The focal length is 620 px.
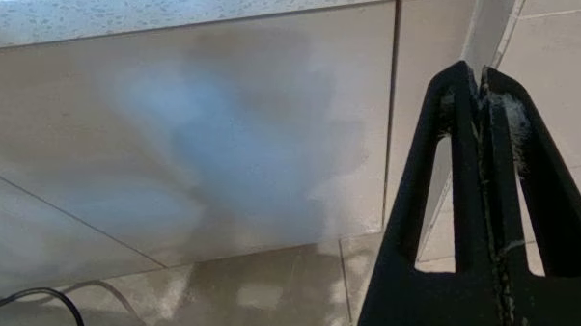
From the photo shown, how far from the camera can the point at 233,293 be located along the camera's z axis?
3.338 feet

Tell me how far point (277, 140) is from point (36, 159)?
18.7 centimetres

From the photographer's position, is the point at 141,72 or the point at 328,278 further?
the point at 328,278

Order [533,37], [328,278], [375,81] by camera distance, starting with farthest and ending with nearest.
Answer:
[328,278] → [375,81] → [533,37]

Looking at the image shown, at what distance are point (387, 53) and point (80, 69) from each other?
0.602 feet

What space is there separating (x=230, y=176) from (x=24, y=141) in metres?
0.195

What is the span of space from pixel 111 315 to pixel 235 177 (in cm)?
52.4

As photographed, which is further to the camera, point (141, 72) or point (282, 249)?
point (282, 249)

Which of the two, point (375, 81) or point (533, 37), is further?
point (375, 81)

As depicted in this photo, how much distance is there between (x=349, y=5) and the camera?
340mm

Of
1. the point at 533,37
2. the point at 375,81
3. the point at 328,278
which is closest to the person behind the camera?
the point at 533,37

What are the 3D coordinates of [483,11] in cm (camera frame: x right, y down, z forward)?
(11.1, -8.8, 34.8)

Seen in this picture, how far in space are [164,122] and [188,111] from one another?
25mm

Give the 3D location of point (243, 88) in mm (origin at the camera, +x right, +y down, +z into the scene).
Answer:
(-30, -52, 441)

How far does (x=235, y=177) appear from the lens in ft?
2.121

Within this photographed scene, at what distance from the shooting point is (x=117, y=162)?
574 mm

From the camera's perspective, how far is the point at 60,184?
0.617 meters

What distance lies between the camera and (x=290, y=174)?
648 mm

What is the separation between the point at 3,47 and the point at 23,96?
0.225 feet

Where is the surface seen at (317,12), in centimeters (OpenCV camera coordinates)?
(1.5, -8.3, 34.4)

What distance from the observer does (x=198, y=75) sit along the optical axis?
1.378 feet

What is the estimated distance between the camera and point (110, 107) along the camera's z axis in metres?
0.458

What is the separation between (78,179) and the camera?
61.0cm
